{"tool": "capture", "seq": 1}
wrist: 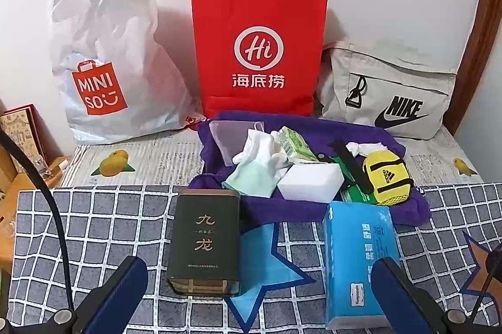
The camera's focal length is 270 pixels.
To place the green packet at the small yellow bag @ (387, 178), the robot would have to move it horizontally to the right in the image.
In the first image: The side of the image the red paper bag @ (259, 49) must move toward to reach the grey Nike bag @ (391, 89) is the right.
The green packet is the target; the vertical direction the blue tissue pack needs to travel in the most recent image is up.
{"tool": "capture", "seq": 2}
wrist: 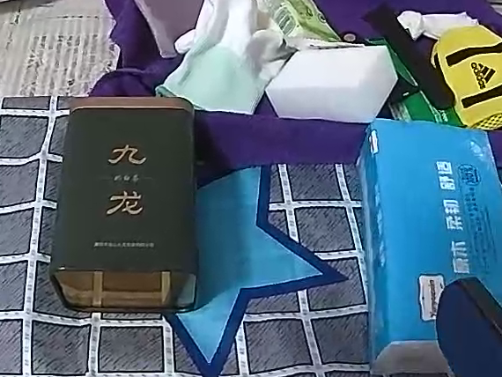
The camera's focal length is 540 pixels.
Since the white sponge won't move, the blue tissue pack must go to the left in the image to meet it.
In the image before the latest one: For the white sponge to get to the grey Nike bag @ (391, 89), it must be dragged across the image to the right.
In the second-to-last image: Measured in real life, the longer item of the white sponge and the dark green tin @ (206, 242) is the dark green tin.
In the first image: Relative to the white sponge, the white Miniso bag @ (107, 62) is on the left in the image.
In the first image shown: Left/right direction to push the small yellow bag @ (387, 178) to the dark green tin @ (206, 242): left.
